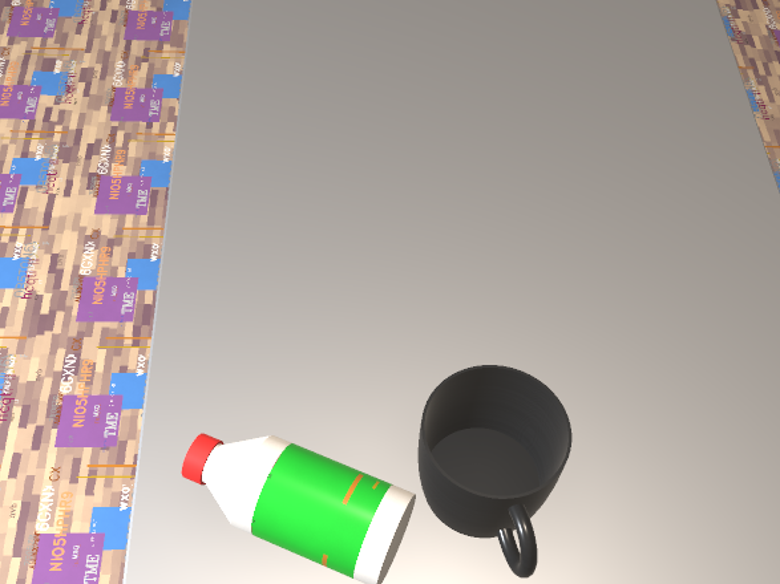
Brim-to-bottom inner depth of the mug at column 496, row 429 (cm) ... 6.9 cm
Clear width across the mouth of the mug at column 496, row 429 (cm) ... 8.8 cm
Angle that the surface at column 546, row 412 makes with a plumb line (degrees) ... 1 deg
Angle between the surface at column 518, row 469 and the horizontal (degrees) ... 0 deg
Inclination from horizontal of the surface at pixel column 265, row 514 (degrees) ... 53 deg
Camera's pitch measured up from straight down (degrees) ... 36 deg
